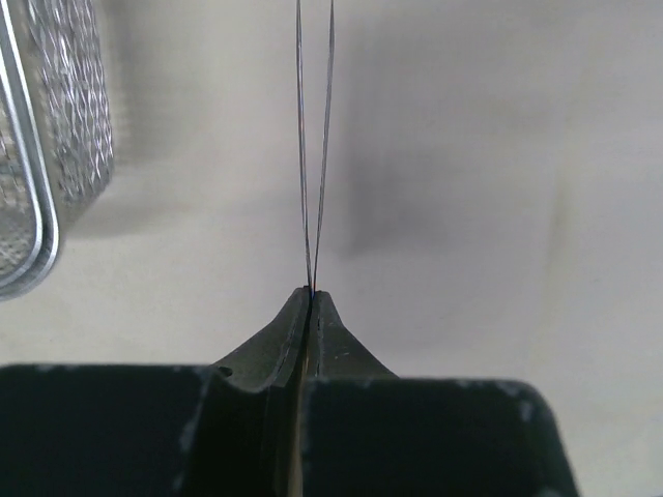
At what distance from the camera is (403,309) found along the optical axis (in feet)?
0.68

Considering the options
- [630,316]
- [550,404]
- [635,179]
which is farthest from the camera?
[550,404]

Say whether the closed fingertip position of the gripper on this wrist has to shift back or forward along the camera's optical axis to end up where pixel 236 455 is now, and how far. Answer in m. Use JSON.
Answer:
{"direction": "back", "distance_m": 0.102}

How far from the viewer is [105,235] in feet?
0.57

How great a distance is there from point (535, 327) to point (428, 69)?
0.488ft

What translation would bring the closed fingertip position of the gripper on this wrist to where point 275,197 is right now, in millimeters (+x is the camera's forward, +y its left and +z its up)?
(28, 18, 41)

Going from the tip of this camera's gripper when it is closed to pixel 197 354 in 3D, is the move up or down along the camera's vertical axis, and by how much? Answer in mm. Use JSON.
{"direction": "down", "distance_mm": 35}

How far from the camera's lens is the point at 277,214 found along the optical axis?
0.591 ft

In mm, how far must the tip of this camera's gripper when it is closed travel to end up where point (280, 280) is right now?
47

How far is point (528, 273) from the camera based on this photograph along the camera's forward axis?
20.7 centimetres

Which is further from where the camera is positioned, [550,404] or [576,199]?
[550,404]

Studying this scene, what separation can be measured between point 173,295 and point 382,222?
0.10 meters

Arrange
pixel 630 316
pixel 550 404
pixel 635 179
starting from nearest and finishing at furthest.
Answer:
pixel 635 179 < pixel 630 316 < pixel 550 404

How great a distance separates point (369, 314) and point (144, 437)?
18.0 centimetres

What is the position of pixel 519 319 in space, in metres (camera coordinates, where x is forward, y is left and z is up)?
(0.218, -0.103, -0.037)

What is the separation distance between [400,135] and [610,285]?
0.14 meters

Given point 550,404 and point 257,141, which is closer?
point 257,141

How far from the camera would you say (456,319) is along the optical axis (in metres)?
0.21

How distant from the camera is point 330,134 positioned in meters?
0.17

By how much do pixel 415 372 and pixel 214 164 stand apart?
5.96 inches

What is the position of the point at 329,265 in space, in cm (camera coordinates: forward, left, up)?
(19.3, 0.0, -0.7)

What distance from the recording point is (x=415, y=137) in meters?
0.17

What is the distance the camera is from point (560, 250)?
0.20 meters

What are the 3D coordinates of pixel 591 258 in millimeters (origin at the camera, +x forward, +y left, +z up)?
(208, -135, -4)

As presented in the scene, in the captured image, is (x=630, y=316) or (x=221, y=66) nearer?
(x=221, y=66)

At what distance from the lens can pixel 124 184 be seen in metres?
0.17
